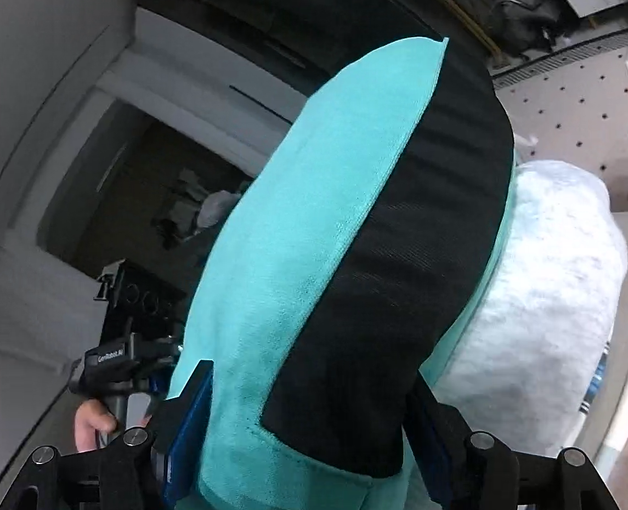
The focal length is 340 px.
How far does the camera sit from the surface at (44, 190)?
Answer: 2.06 m
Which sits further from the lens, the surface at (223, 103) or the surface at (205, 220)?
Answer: the surface at (223, 103)
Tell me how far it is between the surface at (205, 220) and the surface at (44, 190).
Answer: 1.57 m
